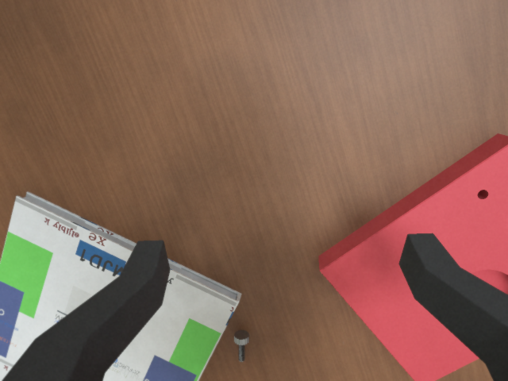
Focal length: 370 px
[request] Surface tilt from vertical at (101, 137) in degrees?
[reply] 90
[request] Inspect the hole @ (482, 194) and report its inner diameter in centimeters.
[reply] 0.5
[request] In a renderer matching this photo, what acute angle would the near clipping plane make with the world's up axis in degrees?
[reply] 72
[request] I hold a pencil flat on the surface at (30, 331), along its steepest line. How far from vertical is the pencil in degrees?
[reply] 90
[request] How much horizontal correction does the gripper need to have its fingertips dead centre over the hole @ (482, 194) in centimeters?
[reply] 9.0
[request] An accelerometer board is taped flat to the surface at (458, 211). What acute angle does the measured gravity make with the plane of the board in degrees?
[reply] 90
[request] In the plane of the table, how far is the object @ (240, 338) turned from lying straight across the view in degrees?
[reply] 89
